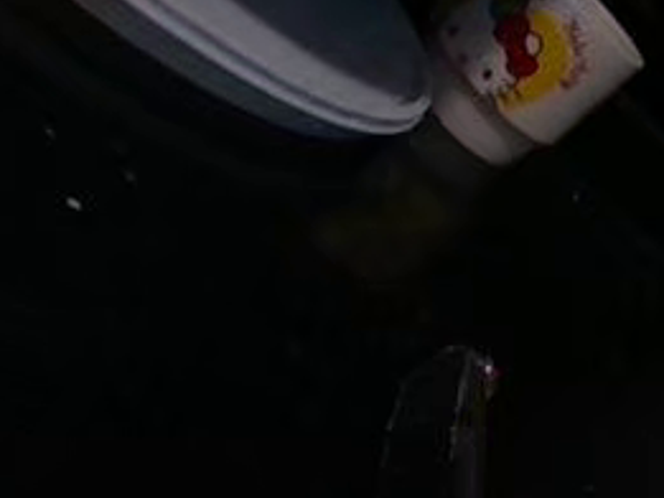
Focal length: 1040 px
depth offset the spot at pixel (181, 120) relative to the spot at pixel (454, 494): 24.8 cm
spatial distance the spot at pixel (181, 120) to the spot at pixel (393, 92): 10.6 cm
sensor-to-spot at pixel (543, 135) distance: 46.5 cm
the spot at pixel (13, 13) vs the spot at pixel (393, 92) nearer: The spot at pixel (13, 13)
depth of the spot at pixel (573, 21): 42.8 cm
camera depth of the spot at pixel (555, 21): 43.0 cm
